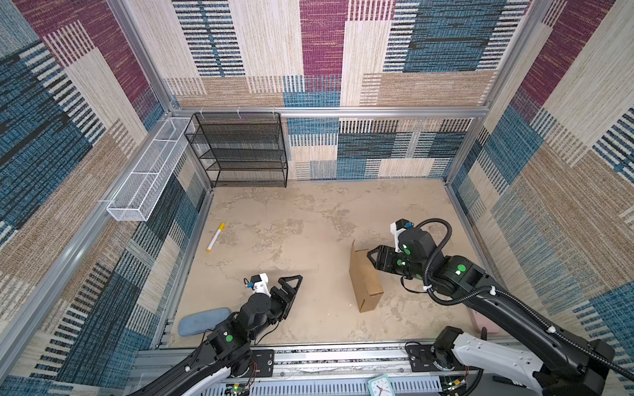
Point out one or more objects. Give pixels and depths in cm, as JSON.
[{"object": "black wire mesh shelf", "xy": [237, 149], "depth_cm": 112.6}, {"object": "white wire mesh basket", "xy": [138, 196], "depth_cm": 71.8}]
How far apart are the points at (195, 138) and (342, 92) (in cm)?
57.5
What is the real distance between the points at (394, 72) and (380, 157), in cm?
39.8
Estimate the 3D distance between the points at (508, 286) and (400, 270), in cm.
57.0
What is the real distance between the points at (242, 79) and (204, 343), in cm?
82.0
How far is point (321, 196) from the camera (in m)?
1.185
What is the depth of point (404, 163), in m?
1.227
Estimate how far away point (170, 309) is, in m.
0.900
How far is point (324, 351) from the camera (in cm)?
78.4
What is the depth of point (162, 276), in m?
0.891
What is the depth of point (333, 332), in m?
0.806
